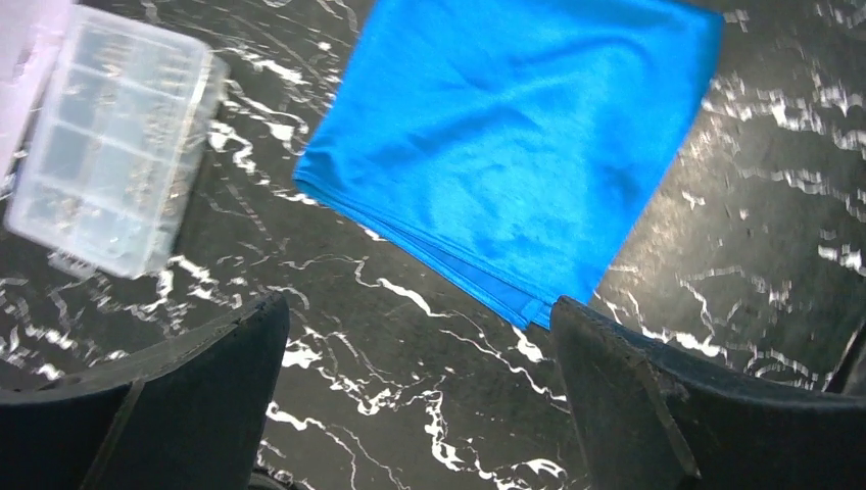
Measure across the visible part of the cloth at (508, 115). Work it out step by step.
True size ≈ 25.3 cm
Edge pixels: (360, 41), (655, 189)
Size in pixels = √((655 - 360)² + (189 - 41)²) = 330 px
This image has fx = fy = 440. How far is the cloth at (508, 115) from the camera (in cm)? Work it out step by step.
Depth = focal length × true size / size in pixels = 440 × 25.3 / 330 = 33.7 cm
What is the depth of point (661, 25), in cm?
31.0
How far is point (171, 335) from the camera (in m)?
0.39
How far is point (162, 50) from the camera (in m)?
0.36
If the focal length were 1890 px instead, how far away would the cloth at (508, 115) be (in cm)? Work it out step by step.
Depth = focal length × true size / size in pixels = 1890 × 25.3 / 330 = 144.9 cm
